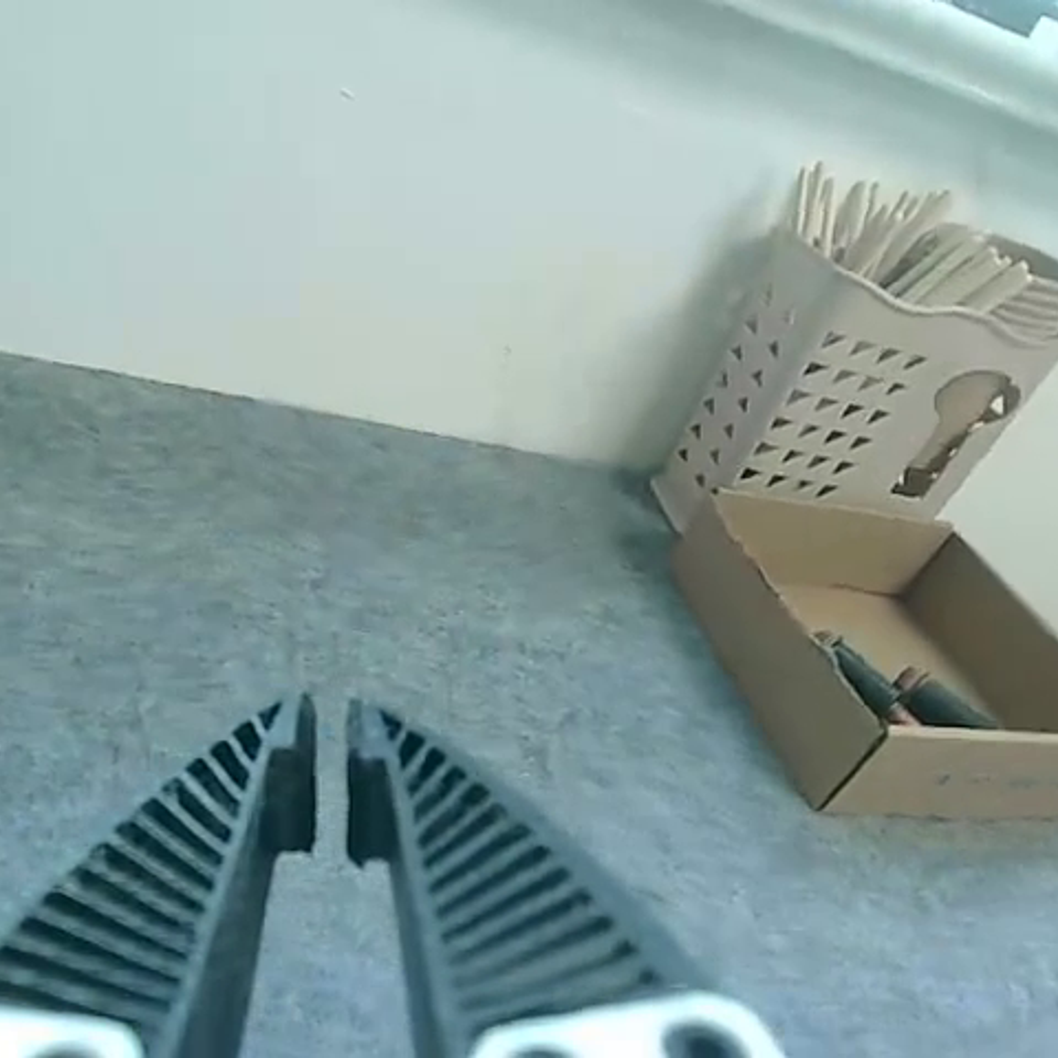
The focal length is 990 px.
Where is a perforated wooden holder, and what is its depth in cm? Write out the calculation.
Location: (818, 408)
Edges: (723, 355), (966, 476)
Span in pixels = sqrt((966 - 723)^2 + (476 - 355)^2) = 271 px
Physical span ≈ 14.0 cm
Distance from the camera = focal length * physical span / span in pixels = 990 * 14.0 / 271 = 51.1 cm
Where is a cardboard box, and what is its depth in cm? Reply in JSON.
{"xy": [959, 627], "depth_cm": 52.1}
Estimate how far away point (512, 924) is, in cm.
8.6
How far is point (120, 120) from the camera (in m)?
0.431
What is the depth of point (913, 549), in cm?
53.6
